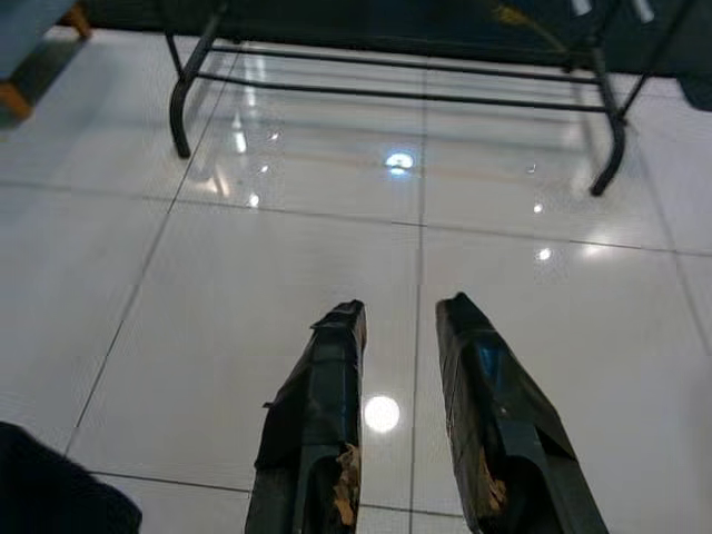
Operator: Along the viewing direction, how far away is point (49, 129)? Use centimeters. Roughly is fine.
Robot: 104 centimeters.
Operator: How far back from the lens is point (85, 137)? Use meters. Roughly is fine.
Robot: 1.03 meters.
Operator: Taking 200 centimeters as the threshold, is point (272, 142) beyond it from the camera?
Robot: Nope.
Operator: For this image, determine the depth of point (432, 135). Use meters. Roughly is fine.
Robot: 1.06 meters.
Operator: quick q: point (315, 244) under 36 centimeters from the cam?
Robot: Nope.
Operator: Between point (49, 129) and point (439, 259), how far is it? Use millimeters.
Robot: 941 millimeters.
